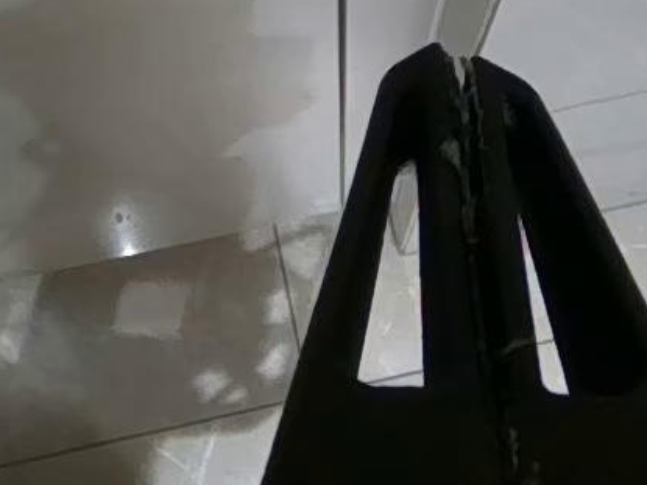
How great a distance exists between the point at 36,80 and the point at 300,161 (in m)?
0.34

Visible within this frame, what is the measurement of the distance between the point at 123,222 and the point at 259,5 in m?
0.47

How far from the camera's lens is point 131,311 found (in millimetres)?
1141

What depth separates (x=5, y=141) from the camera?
2.132ft

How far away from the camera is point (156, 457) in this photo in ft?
3.68

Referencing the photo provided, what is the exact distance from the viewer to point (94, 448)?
3.701 feet

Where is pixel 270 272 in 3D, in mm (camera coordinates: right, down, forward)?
(-59, 32, 1140)

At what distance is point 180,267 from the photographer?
114.4 centimetres

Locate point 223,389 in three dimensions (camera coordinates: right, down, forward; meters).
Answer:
(-0.108, 0.159, 1.126)

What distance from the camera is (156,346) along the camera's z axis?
1.14m

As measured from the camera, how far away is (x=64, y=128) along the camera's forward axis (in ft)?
2.13

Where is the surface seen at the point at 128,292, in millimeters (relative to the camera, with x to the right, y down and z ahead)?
(-218, 54, 1144)

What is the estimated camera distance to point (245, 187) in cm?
92.7

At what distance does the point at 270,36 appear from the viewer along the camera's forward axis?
56.5 centimetres
